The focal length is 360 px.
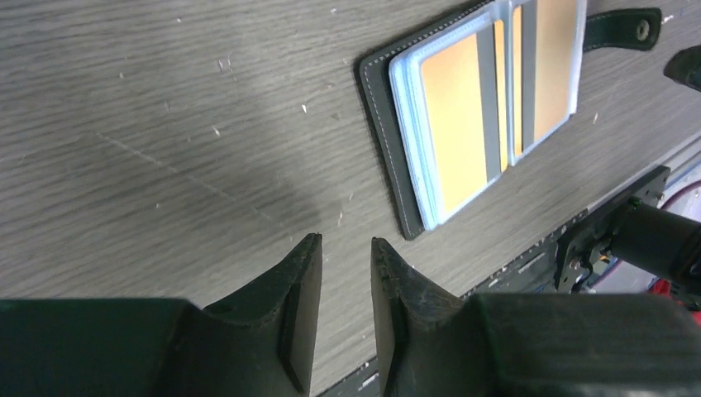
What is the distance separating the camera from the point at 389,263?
10.9 cm

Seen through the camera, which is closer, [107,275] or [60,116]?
[60,116]

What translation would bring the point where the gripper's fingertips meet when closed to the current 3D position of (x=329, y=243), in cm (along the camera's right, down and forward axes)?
(-0.8, 0.3, 2.5)

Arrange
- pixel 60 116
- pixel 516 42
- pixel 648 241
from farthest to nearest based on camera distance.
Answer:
pixel 648 241, pixel 516 42, pixel 60 116

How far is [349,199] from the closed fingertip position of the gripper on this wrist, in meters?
0.028

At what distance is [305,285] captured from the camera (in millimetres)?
99

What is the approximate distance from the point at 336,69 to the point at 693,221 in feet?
1.258

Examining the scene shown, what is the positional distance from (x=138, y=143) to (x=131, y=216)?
2.5 cm

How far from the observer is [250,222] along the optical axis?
14.6 centimetres

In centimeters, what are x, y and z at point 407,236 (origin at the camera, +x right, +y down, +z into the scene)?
(3.2, 2.0, 19.8)

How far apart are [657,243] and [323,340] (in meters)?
0.333

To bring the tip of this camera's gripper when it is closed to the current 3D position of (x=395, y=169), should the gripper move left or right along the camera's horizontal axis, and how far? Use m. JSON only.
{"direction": "right", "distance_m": 0.024}

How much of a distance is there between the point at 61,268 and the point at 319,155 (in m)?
0.098

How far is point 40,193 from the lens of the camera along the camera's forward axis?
10.4 cm

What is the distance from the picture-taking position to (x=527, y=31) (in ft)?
0.585

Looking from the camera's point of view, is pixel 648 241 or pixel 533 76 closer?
pixel 533 76

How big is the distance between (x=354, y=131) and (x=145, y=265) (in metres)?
0.097

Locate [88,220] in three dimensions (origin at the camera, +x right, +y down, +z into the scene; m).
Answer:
(-0.084, 0.006, 0.113)

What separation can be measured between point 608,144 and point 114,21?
1.187 feet

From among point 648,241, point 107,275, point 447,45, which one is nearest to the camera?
point 107,275

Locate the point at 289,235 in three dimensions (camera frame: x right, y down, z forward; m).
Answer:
(-0.027, 0.015, 0.160)

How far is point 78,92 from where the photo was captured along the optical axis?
100 mm

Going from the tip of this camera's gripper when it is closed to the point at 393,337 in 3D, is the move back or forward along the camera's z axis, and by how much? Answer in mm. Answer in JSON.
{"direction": "back", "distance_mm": 75}

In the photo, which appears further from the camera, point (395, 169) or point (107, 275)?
point (395, 169)

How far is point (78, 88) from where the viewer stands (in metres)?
0.099

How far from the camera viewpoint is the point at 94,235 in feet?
0.380

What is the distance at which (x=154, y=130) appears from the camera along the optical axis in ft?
0.373
